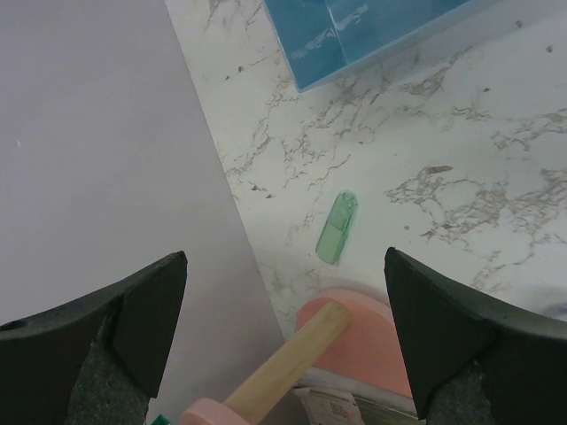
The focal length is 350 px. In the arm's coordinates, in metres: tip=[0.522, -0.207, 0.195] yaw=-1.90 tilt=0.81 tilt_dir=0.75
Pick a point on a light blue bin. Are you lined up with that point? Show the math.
Light blue bin: pixel (328, 35)
Spot straight below the gripper: (445, 151)
Offset right in the image: about -0.100 m
Offset up in the image: about 0.075 m
Image right, in the arm's axes = (cos(yaw), sin(yaw)) = (cos(-1.90), sin(-1.90)) = (-0.323, -0.946)
Image up, in the arm's axes = (-sin(yaw), cos(yaw)) = (0.946, -0.323)
Move = offset right * image right + offset up * image up = -0.100 * (-0.323, -0.946) + 0.075 * (0.946, -0.323) = (0.103, 0.070) m
Goal = tip + move = (0.522, -0.207) + (0.103, 0.070) = (0.625, -0.137) m
Length of the move = sqrt(0.103^2 + 0.070^2) = 0.125 m
Lined up (within 0.02 m)? 0.125 >= 0.02, so no
